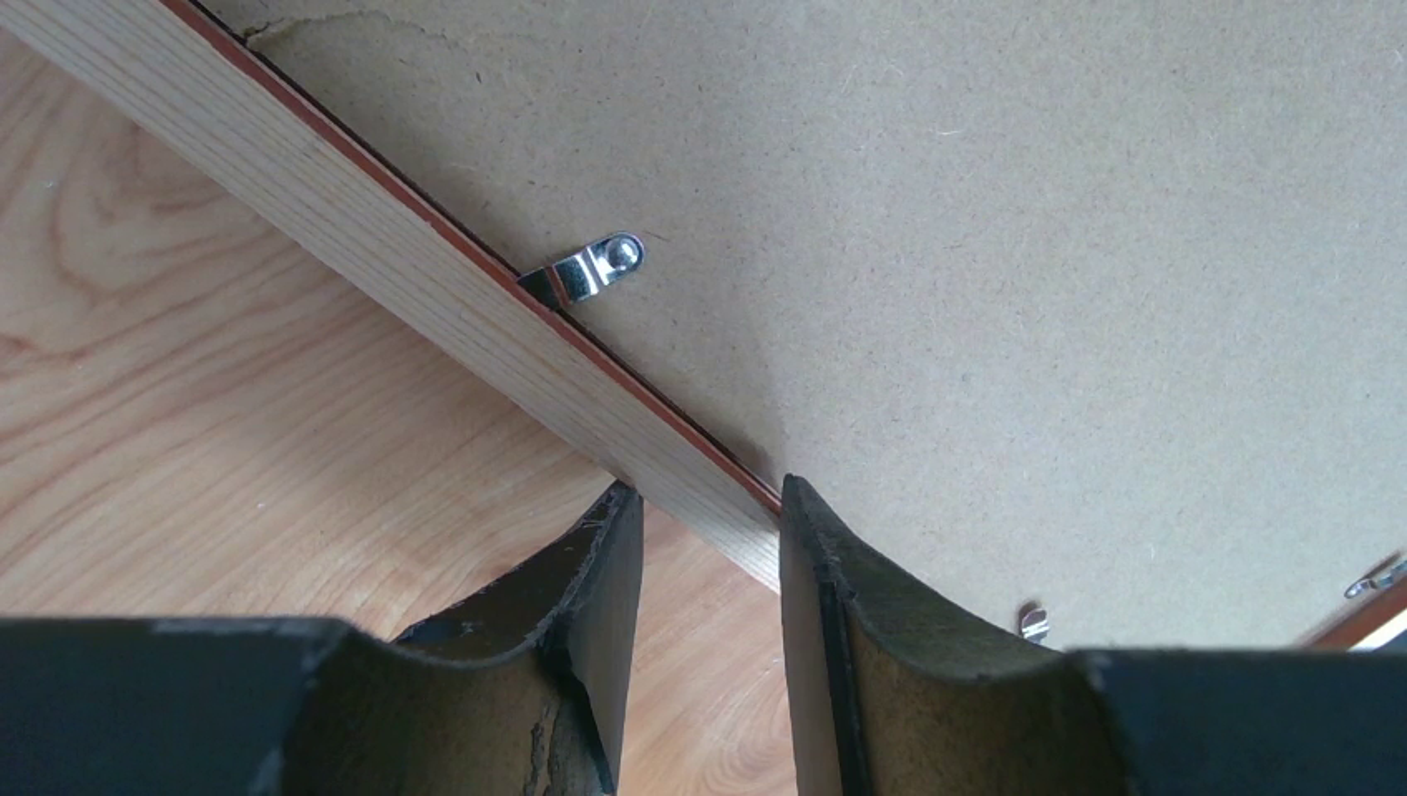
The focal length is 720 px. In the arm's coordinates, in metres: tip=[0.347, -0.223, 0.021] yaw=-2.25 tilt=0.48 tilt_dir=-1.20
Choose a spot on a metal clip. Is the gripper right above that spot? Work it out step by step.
Metal clip: at (564, 282)
Where the gripper would land: (709, 486)
Error right in the picture ~ -0.026 m
Error up in the picture ~ 0.043 m
Picture right, in the arm's axes = (cos(yaw), sin(yaw)) = (cos(-2.25), sin(-2.25)) = (-0.628, -0.778)
Picture up, in the arm's axes = (-sin(yaw), cos(yaw)) = (0.778, -0.628)
Move = error right * picture right + error up * picture up = -0.026 * (-0.628, -0.778) + 0.043 * (0.778, -0.628) = (0.050, -0.007) m
New position = tip + move = (0.347, -0.223) + (0.050, -0.007) = (0.397, -0.230) m
Length of the move = sqrt(0.050**2 + (-0.007)**2) = 0.050 m
Lined up (within 0.02 m)? 0.050 >= 0.02, so no
